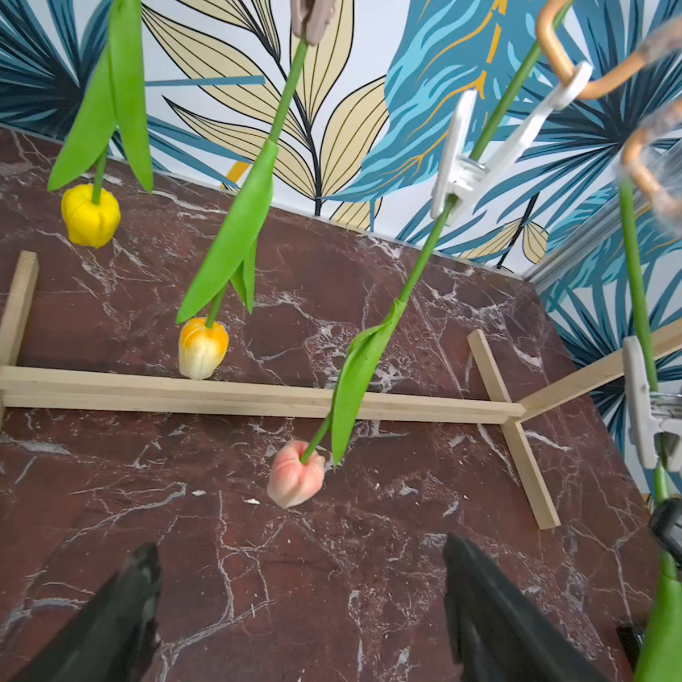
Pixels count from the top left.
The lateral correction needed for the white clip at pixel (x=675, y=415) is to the right.
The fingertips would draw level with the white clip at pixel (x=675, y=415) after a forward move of 7 cm.
